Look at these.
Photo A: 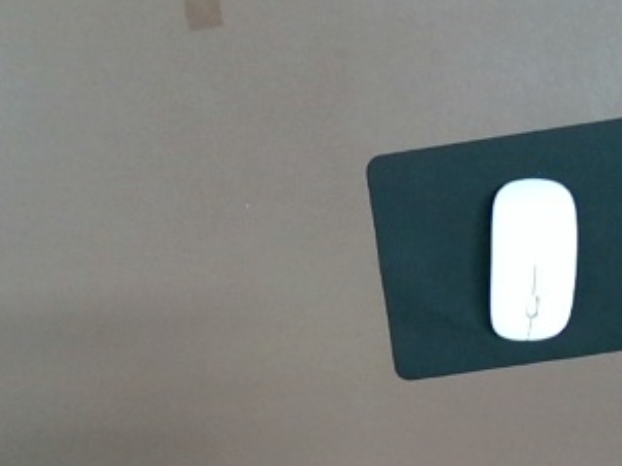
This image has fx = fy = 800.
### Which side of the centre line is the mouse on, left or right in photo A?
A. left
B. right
B

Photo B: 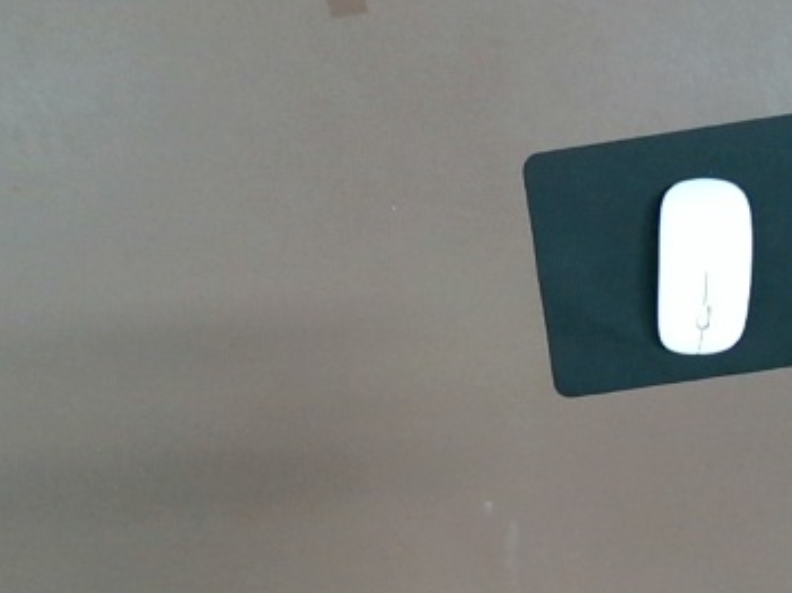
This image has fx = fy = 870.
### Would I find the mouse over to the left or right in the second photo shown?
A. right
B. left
A

